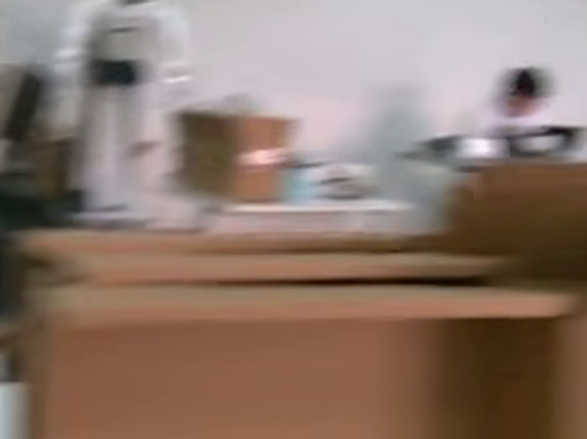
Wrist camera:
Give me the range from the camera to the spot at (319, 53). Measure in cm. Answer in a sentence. The spot at (319, 53) sits 474.7 cm from the camera.
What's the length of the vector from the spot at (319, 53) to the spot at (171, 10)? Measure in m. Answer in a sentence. The actual distance between the spot at (319, 53) and the spot at (171, 10) is close to 1.022 m.
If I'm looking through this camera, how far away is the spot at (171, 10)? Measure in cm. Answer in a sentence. The camera is separated from the spot at (171, 10) by 397.6 cm.
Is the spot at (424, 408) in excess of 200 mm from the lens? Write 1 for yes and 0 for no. 1
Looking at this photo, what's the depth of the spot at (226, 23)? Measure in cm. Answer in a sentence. The range from the camera to the spot at (226, 23) is 453.2 cm.
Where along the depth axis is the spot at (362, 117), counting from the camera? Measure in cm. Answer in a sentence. Seen from the camera, the spot at (362, 117) lies at a depth of 488.6 cm.
